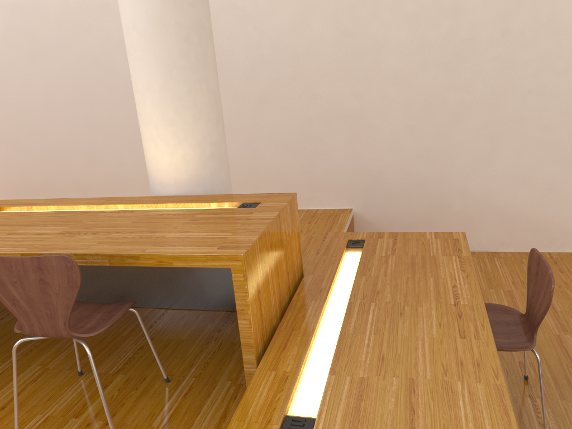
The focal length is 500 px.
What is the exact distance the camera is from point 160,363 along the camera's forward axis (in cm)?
196

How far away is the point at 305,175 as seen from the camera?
4.10 metres

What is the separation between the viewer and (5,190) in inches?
193

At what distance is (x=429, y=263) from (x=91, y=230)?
1493mm

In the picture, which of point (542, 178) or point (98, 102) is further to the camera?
point (98, 102)

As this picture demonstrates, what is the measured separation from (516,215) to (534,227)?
0.52 ft

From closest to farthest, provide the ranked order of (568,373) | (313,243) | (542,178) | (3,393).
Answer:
(3,393) < (568,373) < (313,243) < (542,178)

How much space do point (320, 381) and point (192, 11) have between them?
1710 mm

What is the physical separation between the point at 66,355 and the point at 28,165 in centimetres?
309

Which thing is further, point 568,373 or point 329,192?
point 329,192

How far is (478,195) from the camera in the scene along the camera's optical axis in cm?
381

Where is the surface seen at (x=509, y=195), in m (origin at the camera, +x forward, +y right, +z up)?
(3.75, 1.69, 0.14)

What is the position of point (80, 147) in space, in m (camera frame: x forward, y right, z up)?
(4.54, -1.89, 0.62)

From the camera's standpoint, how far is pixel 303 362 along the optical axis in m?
1.64

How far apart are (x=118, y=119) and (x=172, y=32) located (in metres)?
2.32

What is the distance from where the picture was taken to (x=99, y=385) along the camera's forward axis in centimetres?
162

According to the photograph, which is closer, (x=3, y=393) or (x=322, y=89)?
(x=3, y=393)

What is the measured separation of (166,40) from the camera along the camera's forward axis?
2251 millimetres

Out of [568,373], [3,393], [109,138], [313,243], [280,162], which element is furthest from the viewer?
[109,138]

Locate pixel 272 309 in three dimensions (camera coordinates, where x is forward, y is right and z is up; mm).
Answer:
(1876, -52, -359)

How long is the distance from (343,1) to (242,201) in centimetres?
215

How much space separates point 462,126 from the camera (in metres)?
3.68

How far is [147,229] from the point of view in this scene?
6.31ft
